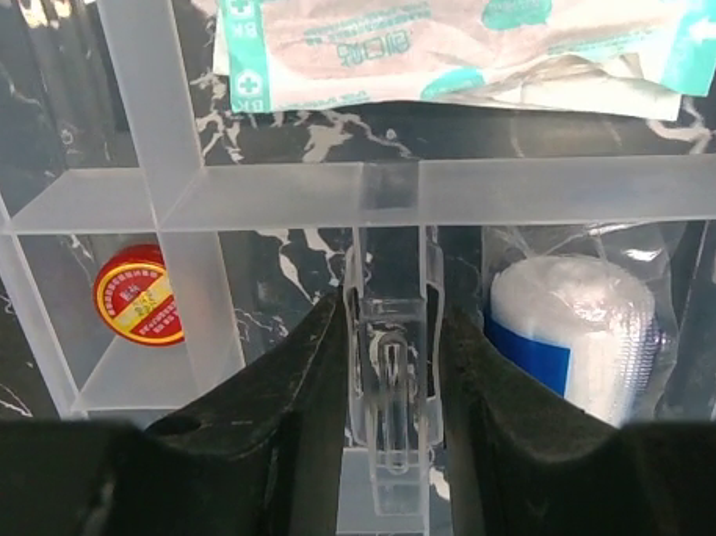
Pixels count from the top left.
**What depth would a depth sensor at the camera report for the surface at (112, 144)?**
Approx. 195 mm.

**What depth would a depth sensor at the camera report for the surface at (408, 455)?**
Approx. 166 mm.

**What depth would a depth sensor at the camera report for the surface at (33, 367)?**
Approx. 248 mm.

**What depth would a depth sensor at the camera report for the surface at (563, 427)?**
Approx. 74 mm.

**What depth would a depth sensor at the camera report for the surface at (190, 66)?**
Approx. 185 mm.

